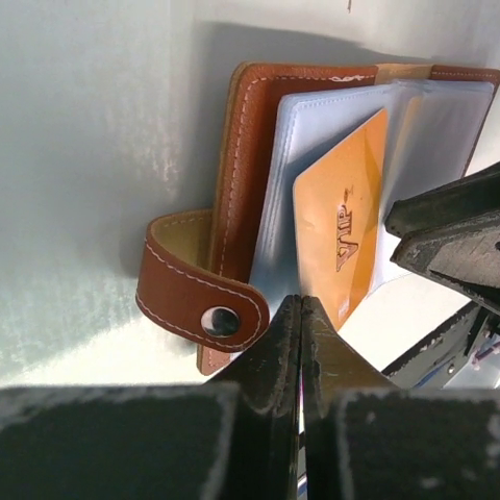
> Starting at the middle of the photo, does the path to the tan-orange credit card @ column 335, row 192 head away from or towards the left border?
[A] away from
[B] towards
[A] away from
> Which side edge of the image is the tan-orange credit card @ column 335, row 192 close to, right or left?
[A] right
[B] left
[A] right
